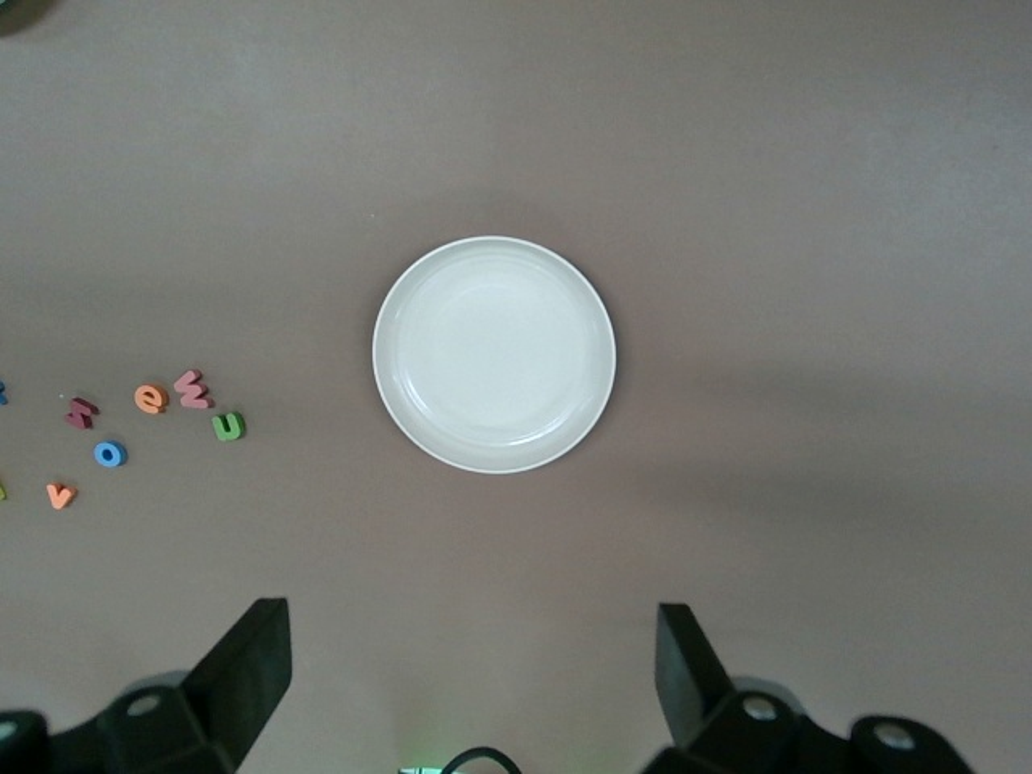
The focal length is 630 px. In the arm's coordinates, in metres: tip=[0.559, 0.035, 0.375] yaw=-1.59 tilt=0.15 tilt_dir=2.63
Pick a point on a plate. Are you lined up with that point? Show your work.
Plate: at (492, 339)
Where the gripper would land: (535, 350)
Error right in the image ≈ -0.036 m
Error up in the image ≈ 0.009 m
Image right, in the arm's axes = (cos(yaw), sin(yaw)) = (cos(-1.59), sin(-1.59)) = (-0.019, -1.000)
Image up, in the arm's axes = (-sin(yaw), cos(yaw)) = (1.000, -0.019)
Move = error right × image right + error up × image up = -0.036 × (-0.019, -1.000) + 0.009 × (1.000, -0.019) = (0.010, 0.036) m
Target = tip + move = (0.559, 0.035) + (0.010, 0.036) = (0.569, 0.071) m
Distance to move = √(0.010² + 0.036²) = 0.037 m
Lined up (within 0.02 m)? 0.037 ≥ 0.02, so no
